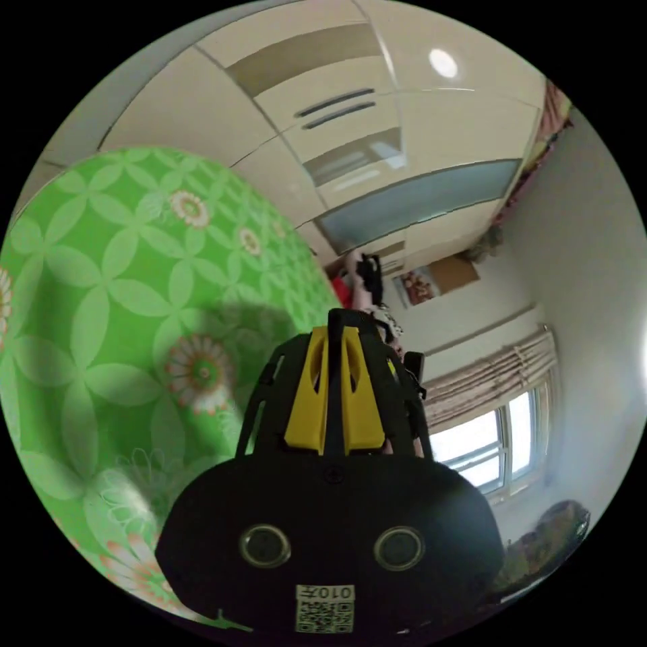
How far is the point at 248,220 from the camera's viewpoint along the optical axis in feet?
1.105

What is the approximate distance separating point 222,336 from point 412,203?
116.9 centimetres

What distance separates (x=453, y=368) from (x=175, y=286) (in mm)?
2306

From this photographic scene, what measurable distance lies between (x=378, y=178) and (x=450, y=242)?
1.220 meters

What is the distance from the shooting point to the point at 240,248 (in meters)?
0.287

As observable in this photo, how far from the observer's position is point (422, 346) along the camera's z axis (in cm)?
201.6

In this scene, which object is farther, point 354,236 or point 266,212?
point 354,236

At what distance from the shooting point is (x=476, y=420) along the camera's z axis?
5.901 ft

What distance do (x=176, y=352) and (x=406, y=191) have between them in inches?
43.88

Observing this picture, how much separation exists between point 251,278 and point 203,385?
7.72 inches

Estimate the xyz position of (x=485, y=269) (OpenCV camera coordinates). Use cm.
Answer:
(197.0, -75.2, 175.6)

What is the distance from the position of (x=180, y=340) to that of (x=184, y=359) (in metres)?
0.018

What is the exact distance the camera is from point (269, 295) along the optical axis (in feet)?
1.091

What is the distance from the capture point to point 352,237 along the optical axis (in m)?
1.075

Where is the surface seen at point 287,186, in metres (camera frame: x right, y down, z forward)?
(-0.147, -0.560, 0.603)

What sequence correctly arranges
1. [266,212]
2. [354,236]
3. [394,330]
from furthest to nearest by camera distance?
[394,330] > [354,236] > [266,212]

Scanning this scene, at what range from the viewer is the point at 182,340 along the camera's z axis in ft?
0.493

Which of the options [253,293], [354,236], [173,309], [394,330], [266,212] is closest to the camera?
[173,309]

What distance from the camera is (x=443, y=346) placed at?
75.50 inches

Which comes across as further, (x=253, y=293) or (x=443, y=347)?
(x=443, y=347)

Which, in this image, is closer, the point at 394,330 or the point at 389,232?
the point at 389,232

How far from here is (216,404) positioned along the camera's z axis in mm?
162

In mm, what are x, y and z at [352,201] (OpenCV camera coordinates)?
(129, -618, 779)
